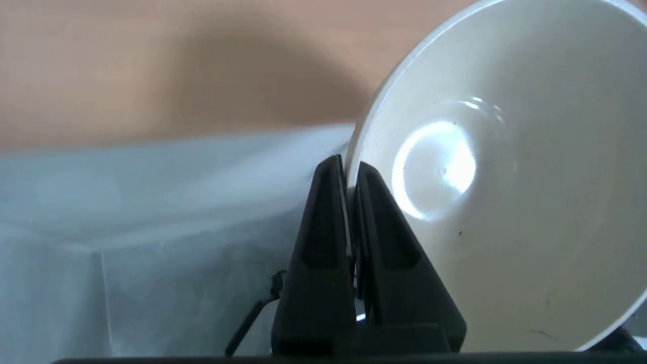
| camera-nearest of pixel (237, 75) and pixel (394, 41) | Pixel (237, 75). |
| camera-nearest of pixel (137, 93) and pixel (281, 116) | Pixel (137, 93). |
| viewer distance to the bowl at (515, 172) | 7.2 in. |
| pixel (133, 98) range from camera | 7.5 in. |
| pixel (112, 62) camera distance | 7.4 in. |
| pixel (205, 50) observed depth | 8.1 in. |
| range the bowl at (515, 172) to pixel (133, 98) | 8.7 in. |
